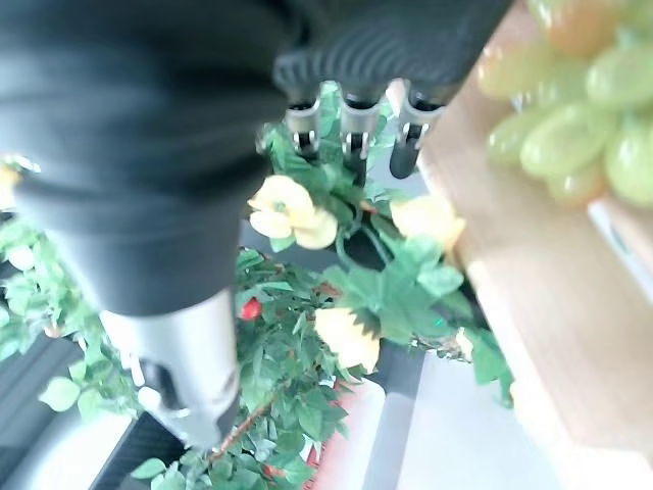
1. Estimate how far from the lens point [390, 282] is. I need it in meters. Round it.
0.21 m from the camera.
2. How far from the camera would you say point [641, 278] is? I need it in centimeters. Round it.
Depth: 16 cm.
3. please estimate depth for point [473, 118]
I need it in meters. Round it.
Point [473, 118] sits about 0.23 m away.
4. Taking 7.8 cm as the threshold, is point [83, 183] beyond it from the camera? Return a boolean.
False
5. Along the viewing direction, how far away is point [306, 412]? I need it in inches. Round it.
About 25 in from the camera.
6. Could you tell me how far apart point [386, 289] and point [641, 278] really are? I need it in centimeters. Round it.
approx 13 cm
